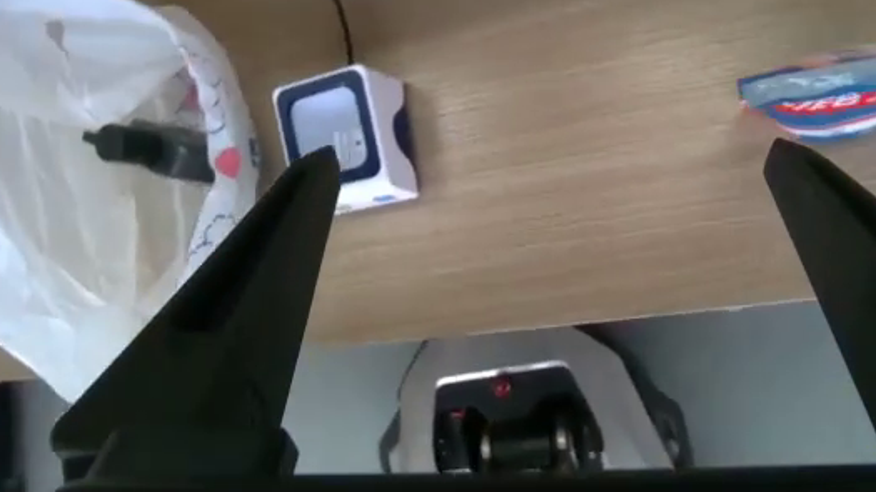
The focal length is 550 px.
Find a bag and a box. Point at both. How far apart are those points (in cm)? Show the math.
Bag: at (99, 232), depth: about 54.5 cm
Box: at (339, 109), depth: about 45.5 cm
Difference in the image plane: about 29.5 cm
Depth difference = 54.5 - 45.5 = 9.0 cm
Distance = sqrt(difference in the image plane^2 + depth difference^2) = sqrt(29.5^2 + 9.0^2) = 30.8 cm
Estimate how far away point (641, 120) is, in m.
0.45
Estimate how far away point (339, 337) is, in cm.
50.8
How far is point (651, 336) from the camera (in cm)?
114.6
